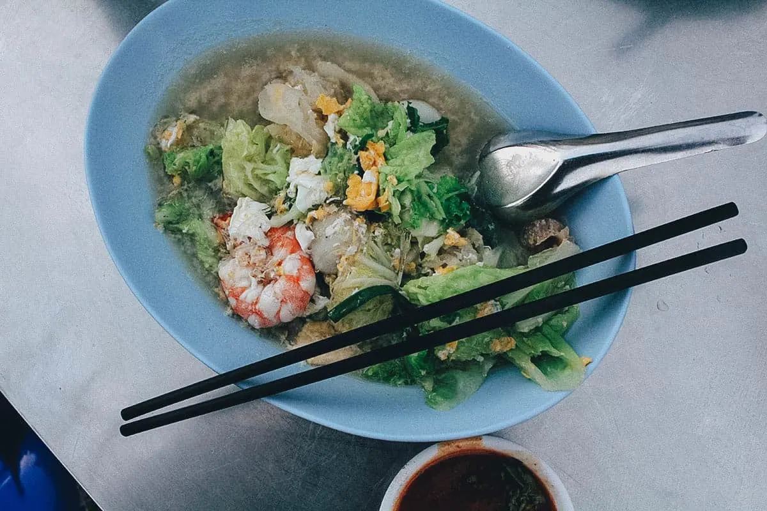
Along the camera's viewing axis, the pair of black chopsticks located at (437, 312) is 285 millimetres out.
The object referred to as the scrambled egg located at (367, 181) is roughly 27 millimetres long.
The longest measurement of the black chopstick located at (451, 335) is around 225 millimetres.
